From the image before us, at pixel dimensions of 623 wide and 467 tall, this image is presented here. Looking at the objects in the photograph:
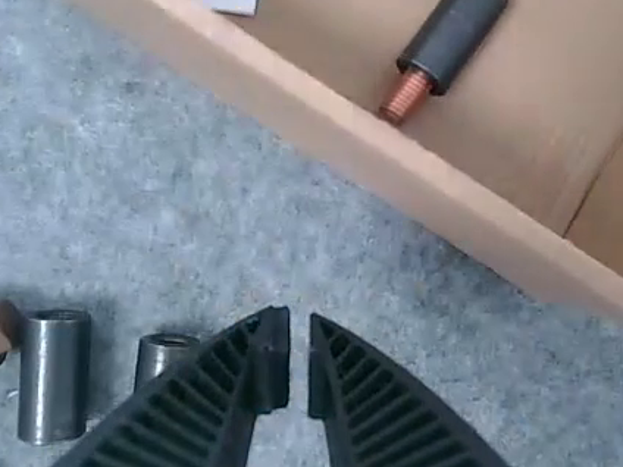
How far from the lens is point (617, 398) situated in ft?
0.717

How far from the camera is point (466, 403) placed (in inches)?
8.41

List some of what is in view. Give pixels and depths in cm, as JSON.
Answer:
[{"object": "box wall", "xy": [344, 125], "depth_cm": 13.9}]

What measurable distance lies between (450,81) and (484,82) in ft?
0.058

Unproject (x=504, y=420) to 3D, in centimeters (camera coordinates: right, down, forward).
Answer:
(6.3, 6.1, 21.5)

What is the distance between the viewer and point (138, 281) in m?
0.202

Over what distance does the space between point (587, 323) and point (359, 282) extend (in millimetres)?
78

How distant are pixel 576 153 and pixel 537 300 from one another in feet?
0.163

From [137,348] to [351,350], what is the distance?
10.3cm

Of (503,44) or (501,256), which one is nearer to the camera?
(501,256)

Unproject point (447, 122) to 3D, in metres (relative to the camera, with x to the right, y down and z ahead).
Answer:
(0.043, -0.035, 0.208)

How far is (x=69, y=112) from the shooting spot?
0.199 metres

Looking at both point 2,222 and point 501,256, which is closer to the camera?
point 501,256

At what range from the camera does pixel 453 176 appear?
14.1cm

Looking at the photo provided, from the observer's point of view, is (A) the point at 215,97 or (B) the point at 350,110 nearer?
(B) the point at 350,110

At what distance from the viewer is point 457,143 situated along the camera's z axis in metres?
0.208

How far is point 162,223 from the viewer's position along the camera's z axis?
0.663 ft

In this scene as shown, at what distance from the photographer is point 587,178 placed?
0.698 feet
